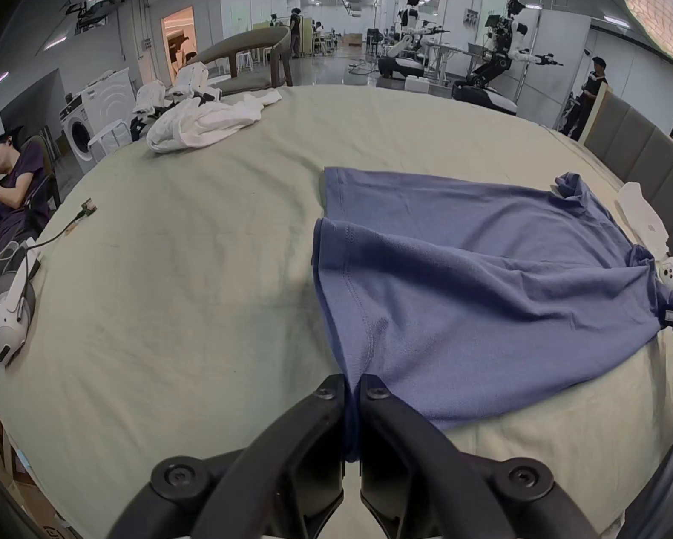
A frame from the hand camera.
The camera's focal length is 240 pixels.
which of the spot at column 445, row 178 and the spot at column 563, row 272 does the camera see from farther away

The spot at column 445, row 178.

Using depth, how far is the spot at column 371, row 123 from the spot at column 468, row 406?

50.8 centimeters.

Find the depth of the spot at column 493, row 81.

249.6 centimeters.

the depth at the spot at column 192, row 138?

38.9 centimeters.

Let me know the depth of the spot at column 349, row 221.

26.1 centimeters.

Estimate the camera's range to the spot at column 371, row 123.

44.4 centimeters.

